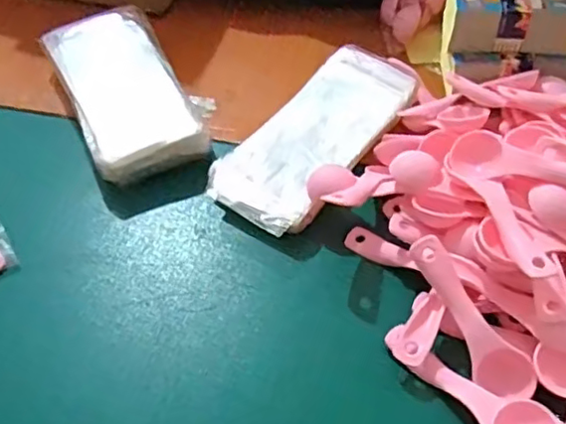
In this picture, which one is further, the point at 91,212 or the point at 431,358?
the point at 91,212

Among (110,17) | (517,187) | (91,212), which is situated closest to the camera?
(517,187)

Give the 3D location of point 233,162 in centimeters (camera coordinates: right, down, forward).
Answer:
(-3.9, -3.9, 48.8)

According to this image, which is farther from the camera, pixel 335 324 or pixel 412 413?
pixel 335 324

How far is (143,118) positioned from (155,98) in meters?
0.022

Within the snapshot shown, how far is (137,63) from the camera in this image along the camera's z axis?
520mm

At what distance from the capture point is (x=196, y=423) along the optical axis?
42.5 cm

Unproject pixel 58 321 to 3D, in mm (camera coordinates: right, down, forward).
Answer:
(-158, 77, 447)

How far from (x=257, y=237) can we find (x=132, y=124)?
0.131 meters

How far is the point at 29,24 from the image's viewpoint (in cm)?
61.9

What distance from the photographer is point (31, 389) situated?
1.455 feet

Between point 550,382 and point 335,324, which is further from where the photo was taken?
point 335,324

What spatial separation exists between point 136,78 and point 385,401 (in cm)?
31.5

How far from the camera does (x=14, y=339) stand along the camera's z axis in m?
0.445

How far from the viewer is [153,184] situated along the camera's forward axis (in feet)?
1.582

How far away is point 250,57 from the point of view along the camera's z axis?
0.590 meters

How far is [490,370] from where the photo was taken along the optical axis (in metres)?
0.392

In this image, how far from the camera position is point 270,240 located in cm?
46.3

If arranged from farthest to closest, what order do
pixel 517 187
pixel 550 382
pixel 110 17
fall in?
pixel 110 17, pixel 517 187, pixel 550 382

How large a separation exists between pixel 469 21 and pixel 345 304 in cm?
22.8

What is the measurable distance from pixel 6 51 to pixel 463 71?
42.9cm

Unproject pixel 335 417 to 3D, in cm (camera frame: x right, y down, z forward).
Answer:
(3.4, 13.1, 39.8)
